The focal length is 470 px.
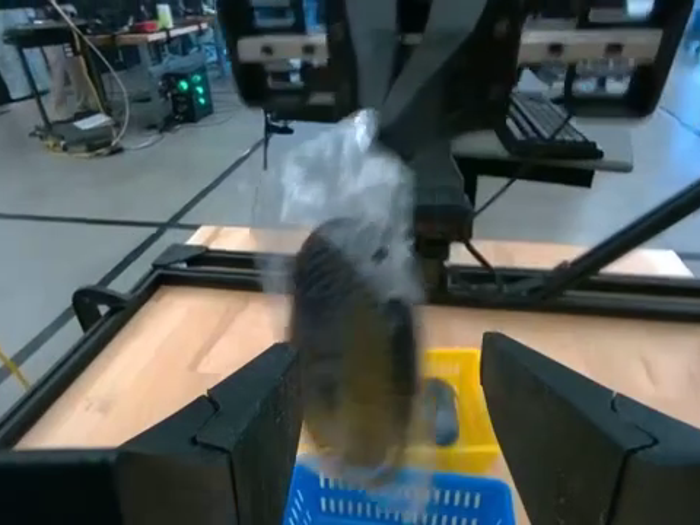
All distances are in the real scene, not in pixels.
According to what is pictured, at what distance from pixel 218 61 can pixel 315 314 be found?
605.1 cm

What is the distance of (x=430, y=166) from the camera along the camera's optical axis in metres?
0.31

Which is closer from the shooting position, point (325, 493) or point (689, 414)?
point (325, 493)

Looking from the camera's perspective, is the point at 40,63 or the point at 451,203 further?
the point at 40,63

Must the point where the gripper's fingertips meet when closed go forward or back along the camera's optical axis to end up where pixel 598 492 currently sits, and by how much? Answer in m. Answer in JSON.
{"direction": "back", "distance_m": 0.045}

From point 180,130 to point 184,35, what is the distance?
44.27 inches

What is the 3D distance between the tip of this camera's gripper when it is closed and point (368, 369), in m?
0.02

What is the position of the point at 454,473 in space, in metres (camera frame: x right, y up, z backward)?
(0.077, -0.157, -0.348)

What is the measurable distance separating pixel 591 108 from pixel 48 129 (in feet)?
15.79

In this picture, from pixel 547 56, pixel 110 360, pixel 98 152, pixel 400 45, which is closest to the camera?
pixel 400 45

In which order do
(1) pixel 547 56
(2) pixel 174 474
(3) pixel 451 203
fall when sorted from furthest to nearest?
1. (3) pixel 451 203
2. (1) pixel 547 56
3. (2) pixel 174 474

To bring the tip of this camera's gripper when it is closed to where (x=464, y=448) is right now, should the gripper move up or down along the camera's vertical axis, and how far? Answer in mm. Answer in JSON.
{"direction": "down", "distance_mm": 116}

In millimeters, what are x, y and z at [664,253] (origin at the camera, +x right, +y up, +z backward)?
(450, 13, -675)

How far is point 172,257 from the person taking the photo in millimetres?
678

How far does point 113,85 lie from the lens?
4.28m

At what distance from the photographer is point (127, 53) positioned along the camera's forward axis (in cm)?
430.3

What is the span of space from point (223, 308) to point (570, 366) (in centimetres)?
41.1

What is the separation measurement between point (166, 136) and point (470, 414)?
4.46 metres

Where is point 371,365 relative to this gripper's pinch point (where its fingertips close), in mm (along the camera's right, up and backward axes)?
(-4, -6, -13)

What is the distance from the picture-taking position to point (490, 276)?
608 millimetres

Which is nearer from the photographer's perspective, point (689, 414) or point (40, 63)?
point (689, 414)

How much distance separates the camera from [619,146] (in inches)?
34.37

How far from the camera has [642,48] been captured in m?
0.18

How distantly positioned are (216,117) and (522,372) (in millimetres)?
5139

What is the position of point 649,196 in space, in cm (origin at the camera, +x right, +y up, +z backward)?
(177.4, 39.3, -279.6)

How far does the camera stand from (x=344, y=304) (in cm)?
11.9

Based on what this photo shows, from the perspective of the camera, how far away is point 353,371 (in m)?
0.12
